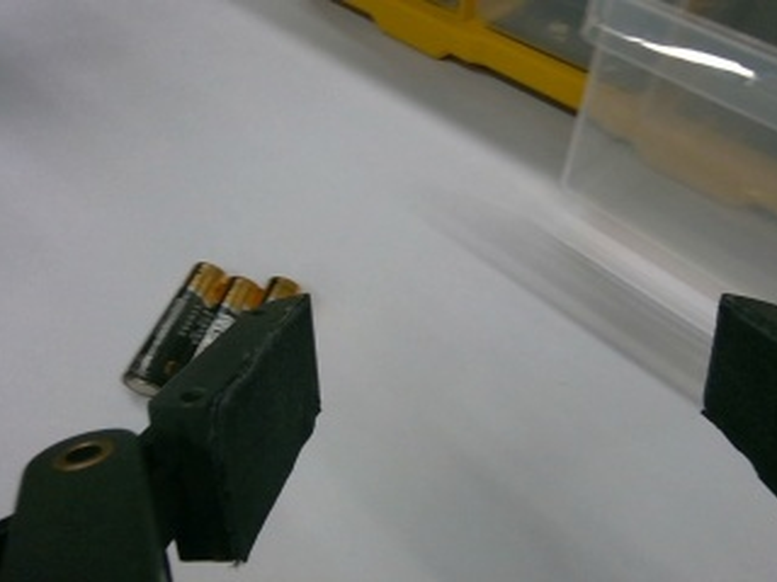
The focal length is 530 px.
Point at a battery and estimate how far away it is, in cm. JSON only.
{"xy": [168, 350], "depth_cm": 17.5}
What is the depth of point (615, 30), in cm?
14.8
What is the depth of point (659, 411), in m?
0.181
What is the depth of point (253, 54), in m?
0.312
